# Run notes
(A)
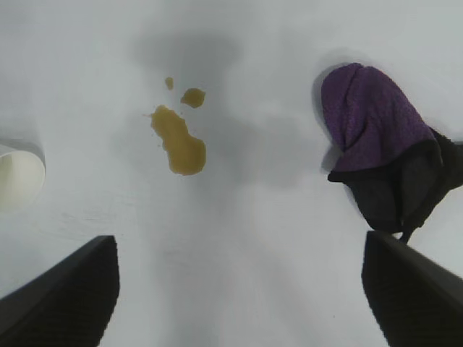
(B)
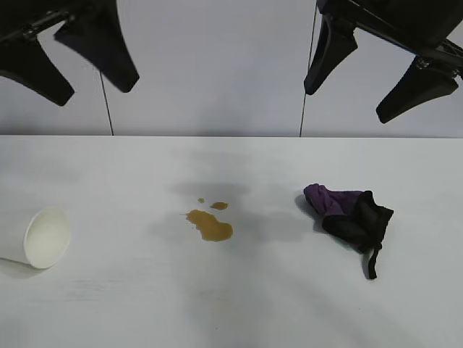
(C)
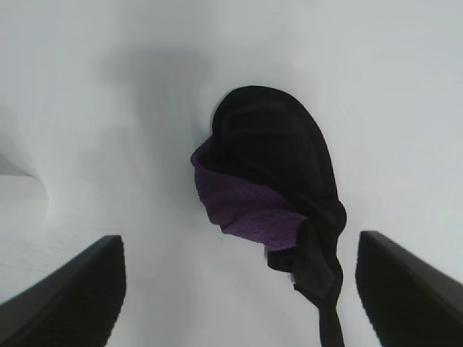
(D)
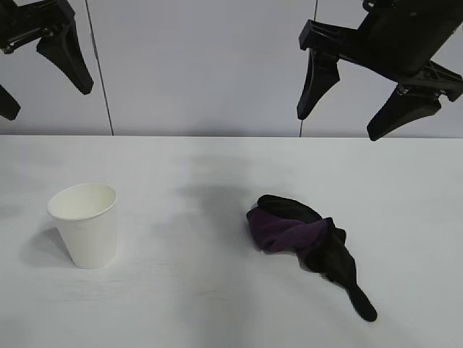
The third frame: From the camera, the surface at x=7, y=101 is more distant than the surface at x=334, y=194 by 94 mm.
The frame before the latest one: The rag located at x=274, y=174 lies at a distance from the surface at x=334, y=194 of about 47 mm.
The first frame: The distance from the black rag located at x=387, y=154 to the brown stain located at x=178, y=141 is 184 mm.
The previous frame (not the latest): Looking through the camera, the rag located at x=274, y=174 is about 284 mm away.
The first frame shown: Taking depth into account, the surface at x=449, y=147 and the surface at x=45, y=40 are 406 mm apart.
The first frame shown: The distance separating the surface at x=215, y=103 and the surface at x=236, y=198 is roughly 89 mm.
